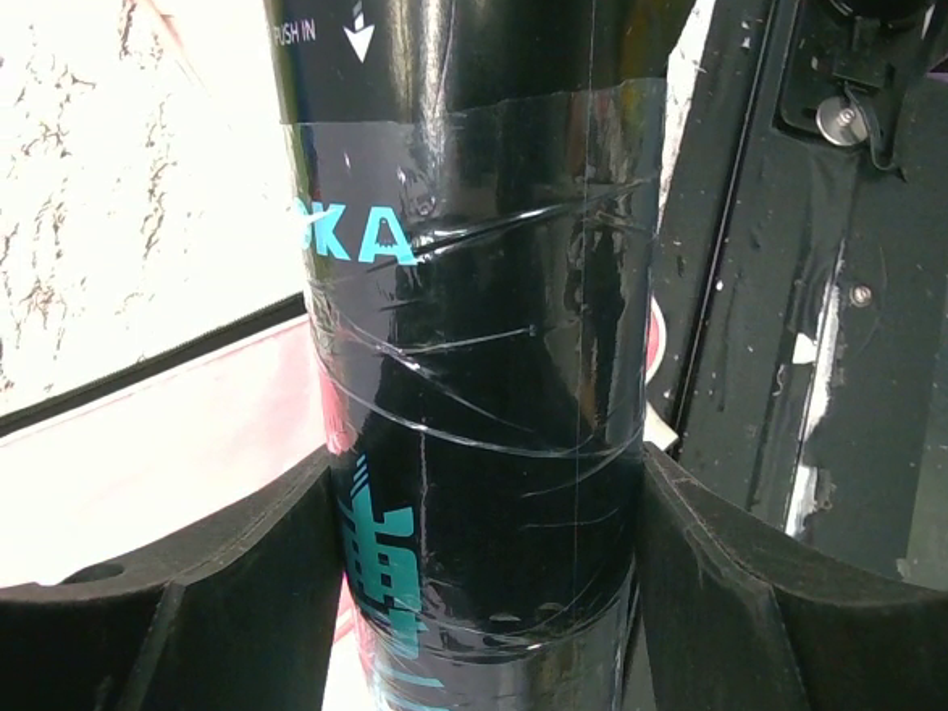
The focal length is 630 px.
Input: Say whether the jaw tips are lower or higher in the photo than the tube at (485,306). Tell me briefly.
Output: The jaw tips are lower in the photo.
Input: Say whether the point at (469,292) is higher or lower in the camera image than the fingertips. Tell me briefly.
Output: The point at (469,292) is higher in the camera image.
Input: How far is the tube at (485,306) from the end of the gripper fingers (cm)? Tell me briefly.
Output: Something like 6.3 centimetres.
